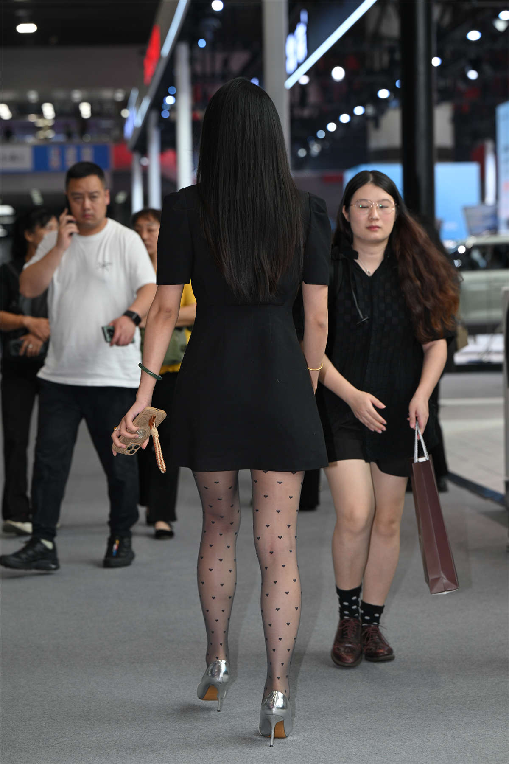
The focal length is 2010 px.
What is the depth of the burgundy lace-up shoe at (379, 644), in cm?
660.0
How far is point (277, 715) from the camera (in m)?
5.247
